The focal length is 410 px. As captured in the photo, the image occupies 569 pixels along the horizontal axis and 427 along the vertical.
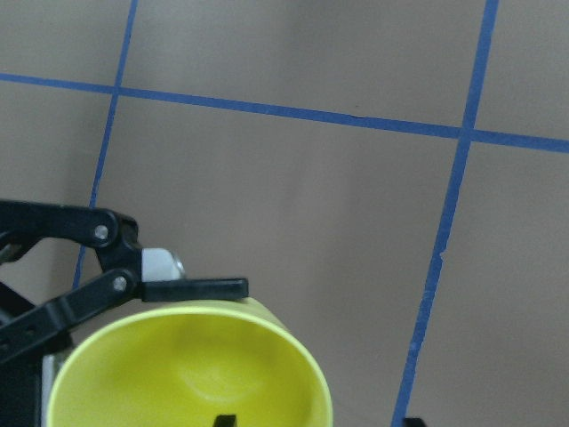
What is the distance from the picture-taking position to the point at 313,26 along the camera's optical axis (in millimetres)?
409

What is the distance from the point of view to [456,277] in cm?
34.4

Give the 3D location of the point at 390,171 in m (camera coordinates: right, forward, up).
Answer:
(0.096, 0.371, 0.037)

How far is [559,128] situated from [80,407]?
14.48 inches

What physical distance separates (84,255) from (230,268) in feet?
0.690

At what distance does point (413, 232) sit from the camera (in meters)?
0.360

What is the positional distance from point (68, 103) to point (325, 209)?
15.07 inches

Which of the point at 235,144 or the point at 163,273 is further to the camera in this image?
the point at 235,144

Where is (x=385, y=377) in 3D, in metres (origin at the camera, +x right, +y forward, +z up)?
(0.089, 0.362, -0.146)

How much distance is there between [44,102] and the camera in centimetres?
55.6

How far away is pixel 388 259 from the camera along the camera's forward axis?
36.7 centimetres

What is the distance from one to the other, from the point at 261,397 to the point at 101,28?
508mm

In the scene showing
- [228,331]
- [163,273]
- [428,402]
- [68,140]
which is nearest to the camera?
[163,273]

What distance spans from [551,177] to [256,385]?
0.278 meters

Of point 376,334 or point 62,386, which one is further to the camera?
point 376,334

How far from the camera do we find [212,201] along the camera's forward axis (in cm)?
44.3

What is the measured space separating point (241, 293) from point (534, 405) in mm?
280

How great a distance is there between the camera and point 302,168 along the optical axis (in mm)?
404

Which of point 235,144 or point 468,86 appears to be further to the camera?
point 235,144

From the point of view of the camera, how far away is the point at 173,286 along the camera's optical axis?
177mm

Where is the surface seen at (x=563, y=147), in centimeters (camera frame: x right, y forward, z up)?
(21.8, 32.0, 5.1)

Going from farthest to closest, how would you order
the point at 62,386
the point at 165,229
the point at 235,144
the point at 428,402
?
the point at 165,229
the point at 235,144
the point at 428,402
the point at 62,386

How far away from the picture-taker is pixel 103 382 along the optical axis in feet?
0.576
